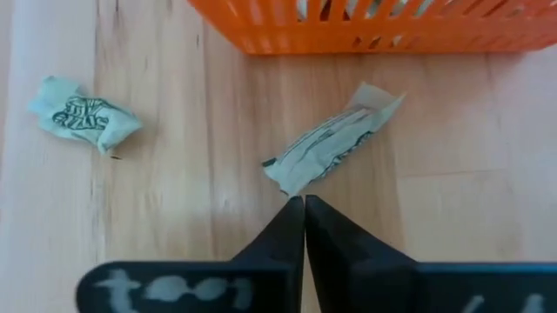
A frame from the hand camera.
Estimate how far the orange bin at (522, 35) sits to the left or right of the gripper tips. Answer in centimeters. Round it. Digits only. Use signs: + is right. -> +7
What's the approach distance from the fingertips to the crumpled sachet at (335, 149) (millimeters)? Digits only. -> 12
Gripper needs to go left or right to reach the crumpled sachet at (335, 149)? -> right
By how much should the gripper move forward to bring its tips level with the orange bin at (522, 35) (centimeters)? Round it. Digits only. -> 1
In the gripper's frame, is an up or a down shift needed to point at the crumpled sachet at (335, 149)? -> up
